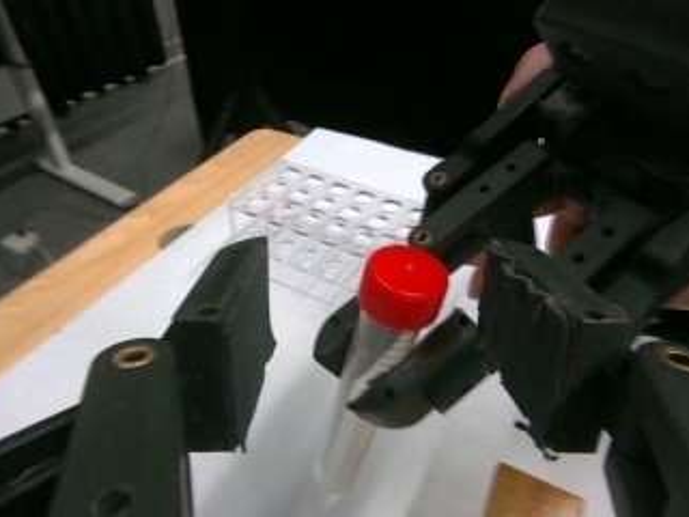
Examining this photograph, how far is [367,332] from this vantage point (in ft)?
0.39

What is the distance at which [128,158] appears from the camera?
1.80 m

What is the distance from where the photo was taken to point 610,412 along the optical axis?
0.238ft

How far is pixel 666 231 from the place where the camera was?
0.385 feet

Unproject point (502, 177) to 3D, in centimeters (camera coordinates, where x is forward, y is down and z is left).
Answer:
(14.9, -2.6, -5.0)

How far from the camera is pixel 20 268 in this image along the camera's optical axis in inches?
51.88

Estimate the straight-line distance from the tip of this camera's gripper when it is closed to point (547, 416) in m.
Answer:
0.05

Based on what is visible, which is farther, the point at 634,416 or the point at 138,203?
the point at 138,203

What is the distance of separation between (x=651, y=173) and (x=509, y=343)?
0.07m

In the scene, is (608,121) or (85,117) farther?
(85,117)

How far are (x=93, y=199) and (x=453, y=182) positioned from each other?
1.70 meters

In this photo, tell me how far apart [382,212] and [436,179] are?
20.7 cm

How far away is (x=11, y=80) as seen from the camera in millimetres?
1452

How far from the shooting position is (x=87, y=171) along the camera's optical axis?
5.673 ft

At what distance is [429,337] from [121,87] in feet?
8.62

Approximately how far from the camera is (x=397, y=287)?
0.11 metres

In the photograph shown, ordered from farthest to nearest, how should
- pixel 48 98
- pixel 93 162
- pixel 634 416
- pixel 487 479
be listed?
pixel 48 98 > pixel 93 162 > pixel 487 479 > pixel 634 416

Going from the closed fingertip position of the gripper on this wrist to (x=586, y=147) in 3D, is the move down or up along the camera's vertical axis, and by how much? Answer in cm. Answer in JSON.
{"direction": "up", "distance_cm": 4.0}

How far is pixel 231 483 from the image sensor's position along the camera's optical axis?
0.28 metres

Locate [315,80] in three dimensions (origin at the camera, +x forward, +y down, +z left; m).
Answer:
(1.338, -0.510, 0.085)

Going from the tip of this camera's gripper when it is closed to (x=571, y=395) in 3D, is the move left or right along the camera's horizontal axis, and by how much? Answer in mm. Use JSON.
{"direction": "right", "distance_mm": 29}

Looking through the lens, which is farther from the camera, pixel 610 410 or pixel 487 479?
pixel 487 479

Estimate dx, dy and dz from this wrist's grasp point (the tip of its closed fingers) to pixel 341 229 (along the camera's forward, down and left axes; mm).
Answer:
(239, -30, 10)

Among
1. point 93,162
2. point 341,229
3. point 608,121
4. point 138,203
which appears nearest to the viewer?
point 608,121

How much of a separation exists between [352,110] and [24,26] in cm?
151.4

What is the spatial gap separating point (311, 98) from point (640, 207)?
53.62 inches

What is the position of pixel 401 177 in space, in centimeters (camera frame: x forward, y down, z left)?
(52.8, -9.1, -6.4)
